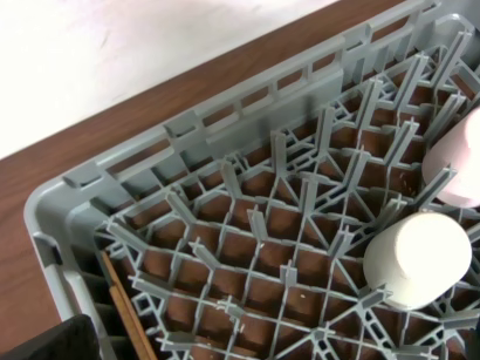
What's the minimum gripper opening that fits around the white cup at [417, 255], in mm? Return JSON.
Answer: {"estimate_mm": 72}
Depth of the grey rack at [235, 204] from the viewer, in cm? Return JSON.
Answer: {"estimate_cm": 39.9}
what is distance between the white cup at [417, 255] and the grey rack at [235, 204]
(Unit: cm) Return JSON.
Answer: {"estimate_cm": 19.3}
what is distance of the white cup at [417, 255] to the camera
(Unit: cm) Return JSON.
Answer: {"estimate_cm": 27.9}
